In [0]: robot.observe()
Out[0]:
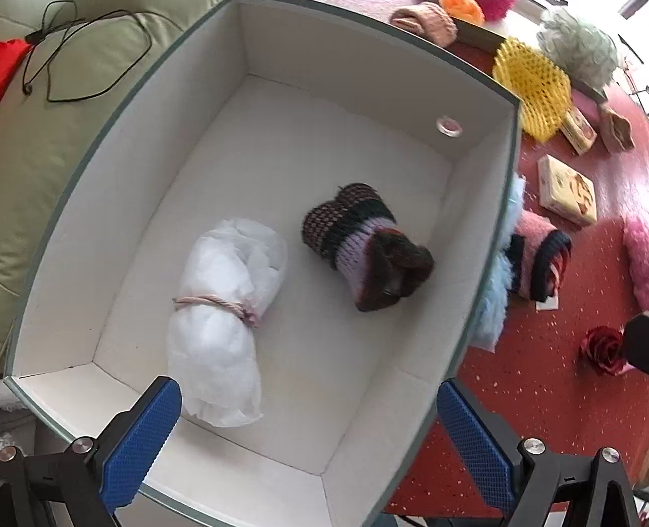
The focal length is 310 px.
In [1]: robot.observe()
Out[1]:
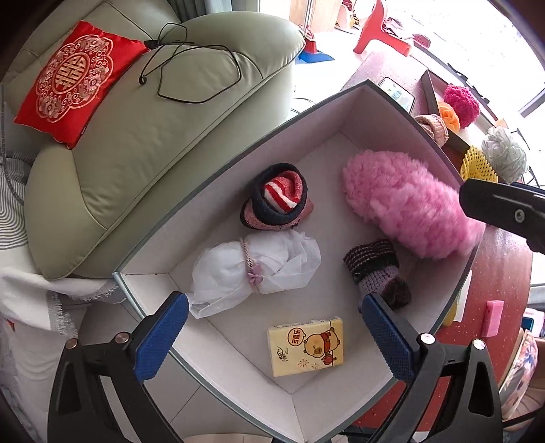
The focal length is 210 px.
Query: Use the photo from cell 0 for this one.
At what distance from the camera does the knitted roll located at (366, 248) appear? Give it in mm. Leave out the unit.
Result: 170
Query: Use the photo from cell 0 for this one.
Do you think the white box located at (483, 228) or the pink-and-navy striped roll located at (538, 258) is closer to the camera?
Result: white box
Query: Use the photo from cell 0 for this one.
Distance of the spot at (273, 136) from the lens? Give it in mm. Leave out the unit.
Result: 227
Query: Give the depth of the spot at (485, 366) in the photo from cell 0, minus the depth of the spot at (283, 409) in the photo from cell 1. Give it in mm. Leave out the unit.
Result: 72
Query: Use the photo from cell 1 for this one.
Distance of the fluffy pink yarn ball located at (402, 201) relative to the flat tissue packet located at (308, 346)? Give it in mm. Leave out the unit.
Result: 156
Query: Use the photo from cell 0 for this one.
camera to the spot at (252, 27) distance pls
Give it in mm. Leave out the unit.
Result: 195
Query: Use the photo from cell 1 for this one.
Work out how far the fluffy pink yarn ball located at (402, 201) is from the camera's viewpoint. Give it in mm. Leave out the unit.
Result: 148
